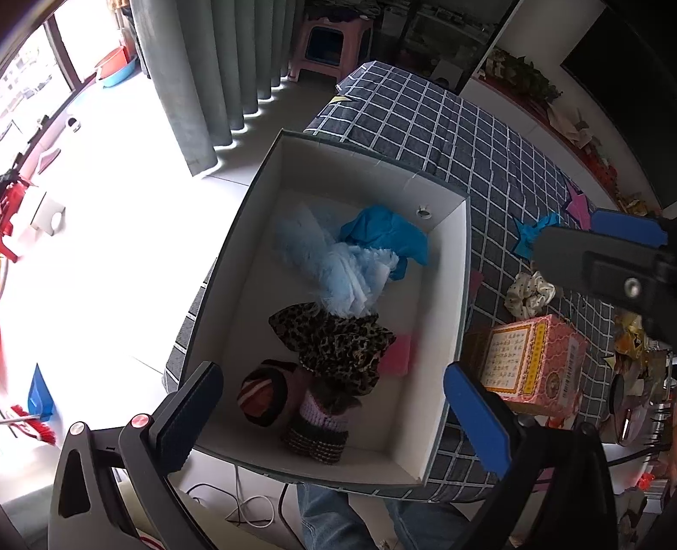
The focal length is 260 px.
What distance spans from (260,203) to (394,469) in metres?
0.28

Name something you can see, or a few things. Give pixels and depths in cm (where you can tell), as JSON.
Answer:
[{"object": "dark red striped scrunchie", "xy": [262, 393], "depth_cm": 20.7}, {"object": "pink stool", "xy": [327, 48]}, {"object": "blue cloth", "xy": [385, 234], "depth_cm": 25.2}, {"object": "polka-dot scrunchie", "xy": [530, 294], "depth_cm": 31.0}, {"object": "pink printed carton", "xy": [533, 361], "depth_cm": 16.3}, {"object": "white open box", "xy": [462, 271], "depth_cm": 22.3}]

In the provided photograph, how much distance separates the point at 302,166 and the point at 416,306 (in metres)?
0.20

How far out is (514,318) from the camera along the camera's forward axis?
32.5 centimetres

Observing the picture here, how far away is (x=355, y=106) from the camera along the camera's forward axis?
0.38 m

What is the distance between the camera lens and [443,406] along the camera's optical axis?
180 mm

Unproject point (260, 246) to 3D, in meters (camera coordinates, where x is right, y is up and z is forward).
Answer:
(-0.086, 0.033, 0.282)

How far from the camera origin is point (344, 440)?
195 mm

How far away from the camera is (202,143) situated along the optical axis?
0.75 m

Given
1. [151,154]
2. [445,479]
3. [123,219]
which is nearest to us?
[445,479]

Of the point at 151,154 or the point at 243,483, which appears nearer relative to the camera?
the point at 243,483

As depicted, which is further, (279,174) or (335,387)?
(279,174)

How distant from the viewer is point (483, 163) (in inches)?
15.91

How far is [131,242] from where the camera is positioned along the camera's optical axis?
767 millimetres

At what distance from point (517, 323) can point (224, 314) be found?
273 mm

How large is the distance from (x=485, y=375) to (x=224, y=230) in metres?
0.87

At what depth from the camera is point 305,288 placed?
0.916 feet

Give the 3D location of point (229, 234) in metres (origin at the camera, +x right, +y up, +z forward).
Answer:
(-0.081, 0.031, 0.184)
